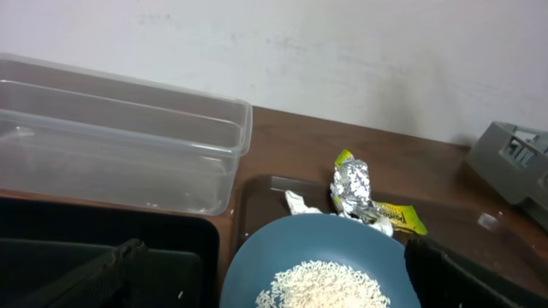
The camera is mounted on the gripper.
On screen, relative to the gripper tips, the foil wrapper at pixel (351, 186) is higher.
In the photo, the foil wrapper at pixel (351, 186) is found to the right of the gripper.
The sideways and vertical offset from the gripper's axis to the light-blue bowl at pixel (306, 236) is 0.032 meters right and 0.129 meters down.
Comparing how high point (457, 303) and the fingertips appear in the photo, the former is lower.
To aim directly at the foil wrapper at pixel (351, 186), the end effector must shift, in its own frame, down.
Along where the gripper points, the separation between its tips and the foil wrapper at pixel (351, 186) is 0.240 meters.
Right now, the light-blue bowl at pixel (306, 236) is 0.200 meters from the gripper tips.
